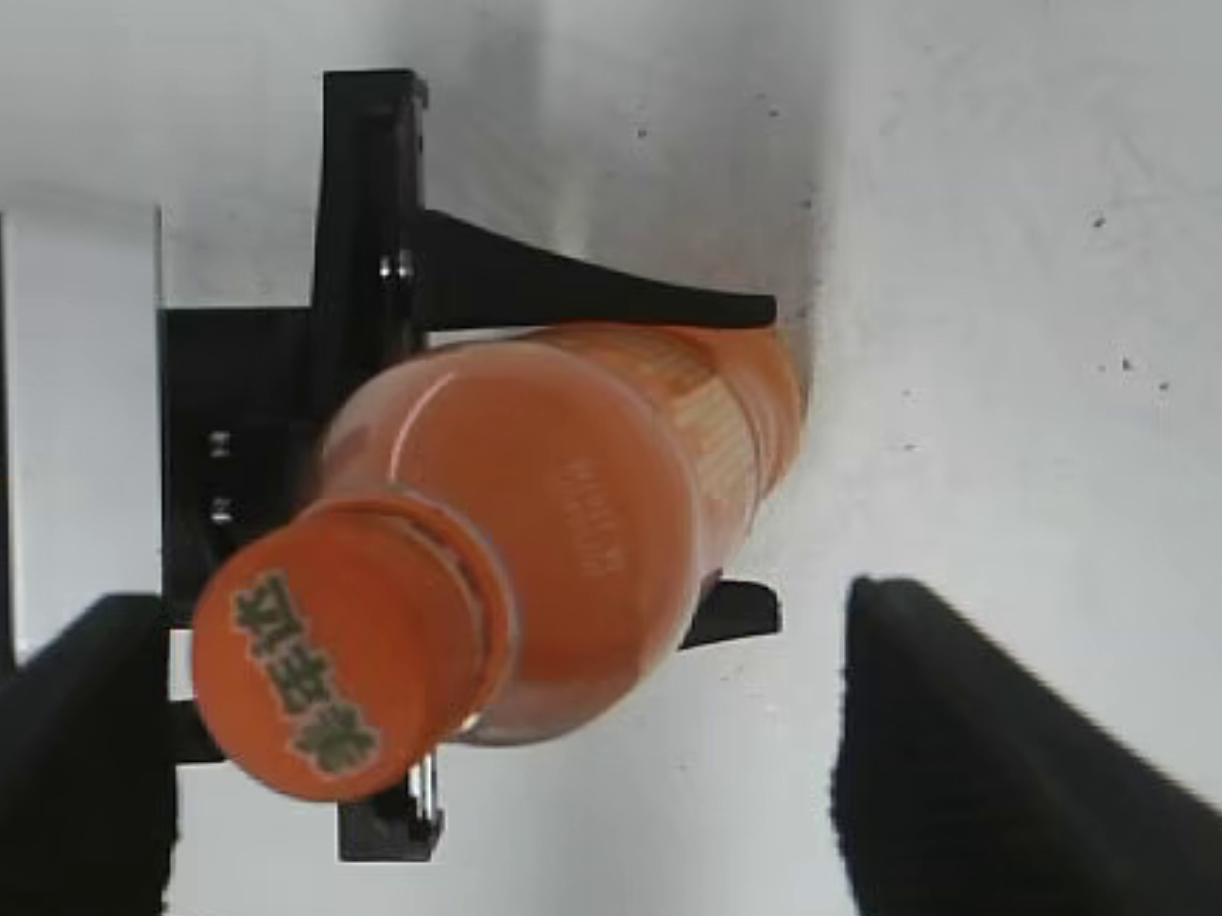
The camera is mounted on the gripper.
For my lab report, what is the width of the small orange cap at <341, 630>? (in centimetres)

3.2 cm.

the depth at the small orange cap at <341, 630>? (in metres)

0.140 m.

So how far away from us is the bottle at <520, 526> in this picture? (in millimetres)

169 mm.

